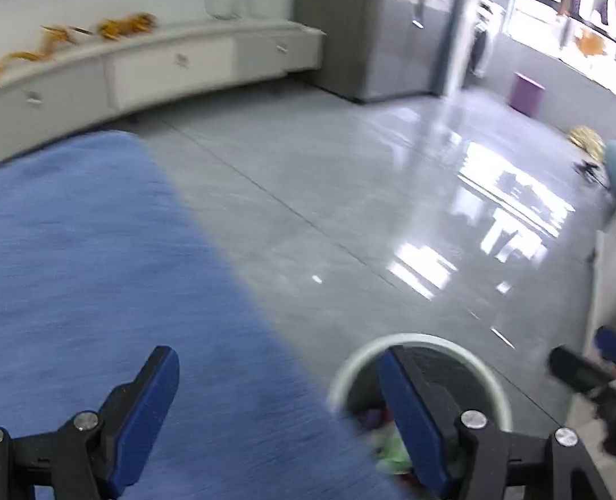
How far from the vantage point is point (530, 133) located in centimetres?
231.1

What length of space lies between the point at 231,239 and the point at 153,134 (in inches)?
29.10

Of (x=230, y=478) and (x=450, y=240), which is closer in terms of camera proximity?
(x=230, y=478)

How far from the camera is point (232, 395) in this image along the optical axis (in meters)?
0.164

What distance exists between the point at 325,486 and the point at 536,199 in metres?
1.759

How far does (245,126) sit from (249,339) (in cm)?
138.6

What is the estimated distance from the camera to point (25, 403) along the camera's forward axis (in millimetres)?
130

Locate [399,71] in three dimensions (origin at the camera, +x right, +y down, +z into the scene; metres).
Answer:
(0.563, -1.068, 1.852)

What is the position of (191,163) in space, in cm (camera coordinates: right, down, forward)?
(-41.0, -31.1, 116.5)

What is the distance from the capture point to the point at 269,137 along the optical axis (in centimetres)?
138.3

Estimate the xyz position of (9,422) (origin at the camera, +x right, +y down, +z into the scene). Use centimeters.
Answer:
(-15.9, 9.4, 11.9)

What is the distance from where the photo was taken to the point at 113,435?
0.202 feet

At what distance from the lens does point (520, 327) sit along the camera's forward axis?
845mm

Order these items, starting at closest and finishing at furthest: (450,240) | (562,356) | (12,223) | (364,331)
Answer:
(562,356), (12,223), (364,331), (450,240)

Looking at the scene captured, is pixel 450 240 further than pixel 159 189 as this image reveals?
Yes

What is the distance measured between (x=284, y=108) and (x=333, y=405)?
5.502 ft

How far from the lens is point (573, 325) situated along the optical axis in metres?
0.880

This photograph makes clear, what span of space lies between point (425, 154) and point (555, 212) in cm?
73.1

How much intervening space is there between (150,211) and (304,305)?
578 mm

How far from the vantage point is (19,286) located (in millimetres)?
180

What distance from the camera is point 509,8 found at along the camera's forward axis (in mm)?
2490

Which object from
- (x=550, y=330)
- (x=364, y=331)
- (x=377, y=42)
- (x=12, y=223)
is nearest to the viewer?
(x=12, y=223)

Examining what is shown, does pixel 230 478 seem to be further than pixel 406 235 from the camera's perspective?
No
